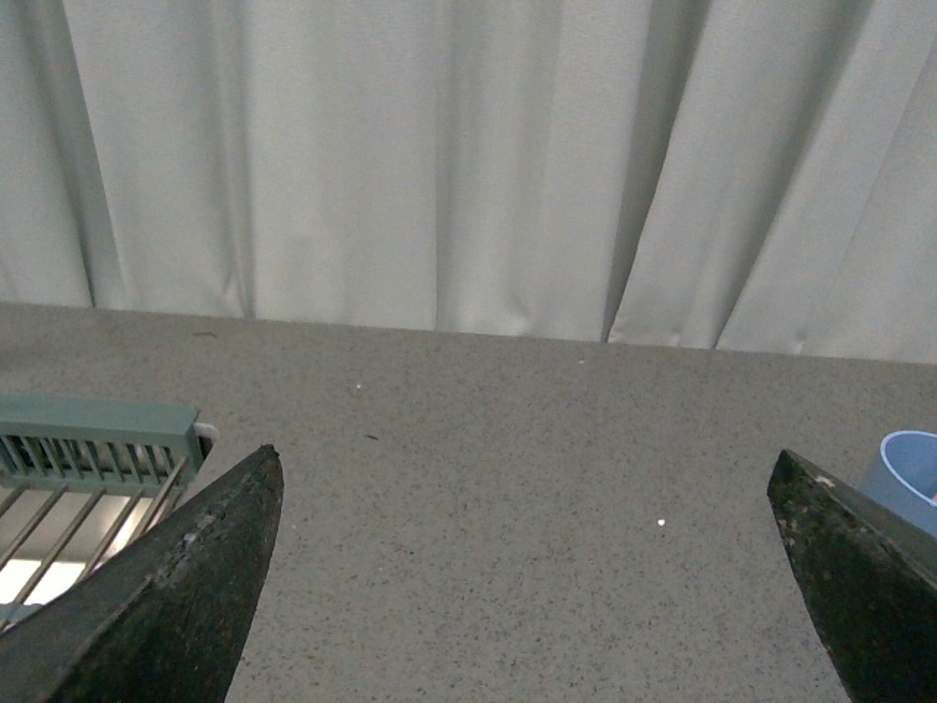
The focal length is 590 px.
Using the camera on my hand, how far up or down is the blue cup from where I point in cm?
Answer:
down: 17.6 cm
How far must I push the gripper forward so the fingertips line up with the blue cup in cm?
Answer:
19.1 cm
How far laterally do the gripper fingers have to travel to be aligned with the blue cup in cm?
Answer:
right: 25.6 cm
